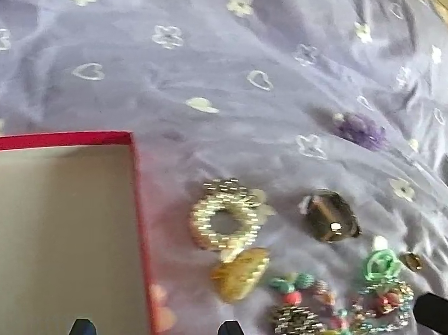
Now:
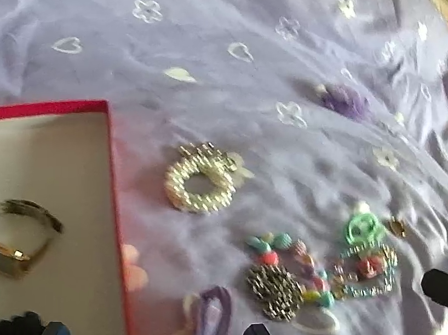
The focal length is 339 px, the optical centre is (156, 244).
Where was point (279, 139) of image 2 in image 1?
[299, 173]
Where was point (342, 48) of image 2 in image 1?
[358, 74]
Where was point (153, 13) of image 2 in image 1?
[174, 39]
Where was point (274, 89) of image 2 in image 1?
[294, 120]
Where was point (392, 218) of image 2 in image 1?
[408, 251]
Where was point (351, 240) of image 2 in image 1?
[370, 277]
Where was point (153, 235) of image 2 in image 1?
[180, 275]
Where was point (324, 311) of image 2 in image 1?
out of view
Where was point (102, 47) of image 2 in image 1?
[124, 74]
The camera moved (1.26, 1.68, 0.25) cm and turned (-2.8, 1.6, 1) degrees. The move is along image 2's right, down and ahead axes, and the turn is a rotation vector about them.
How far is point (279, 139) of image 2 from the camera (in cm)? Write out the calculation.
In image 1: (299, 173)
Lens distortion: too large to triangulate
Depth by eye ≈ 32.8 cm
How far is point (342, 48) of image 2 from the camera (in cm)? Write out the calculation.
In image 1: (358, 74)
Lens distortion: too large to triangulate
Depth by eye ≈ 48.1 cm
